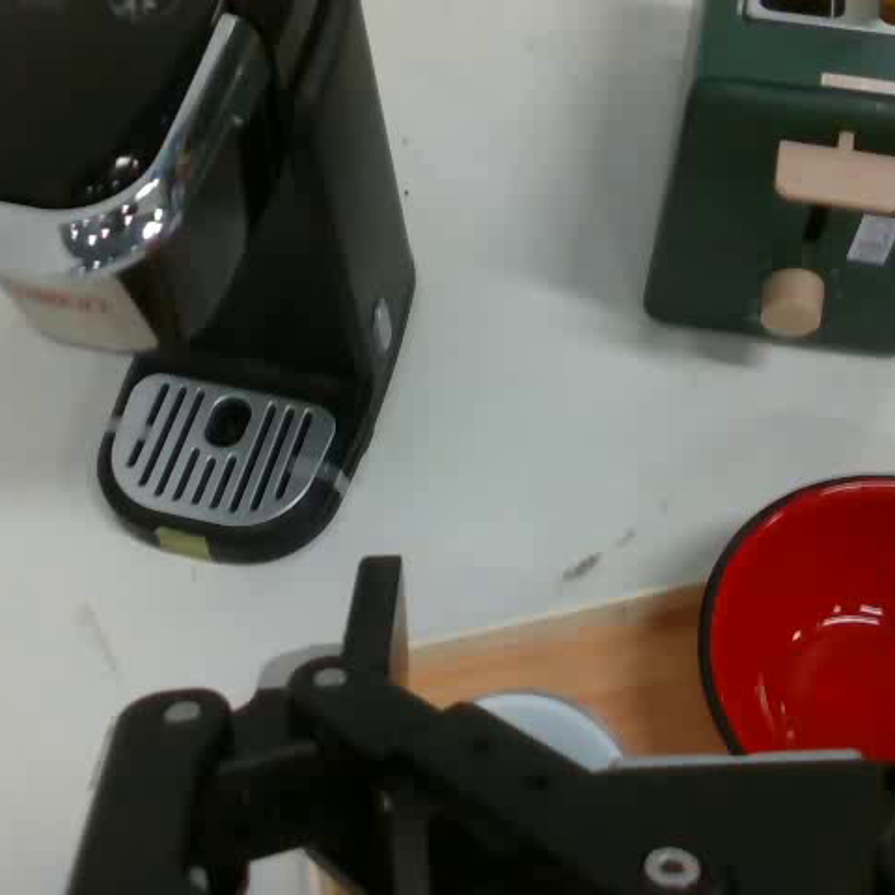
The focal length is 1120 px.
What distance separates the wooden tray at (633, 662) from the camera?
roughly 19.0 inches
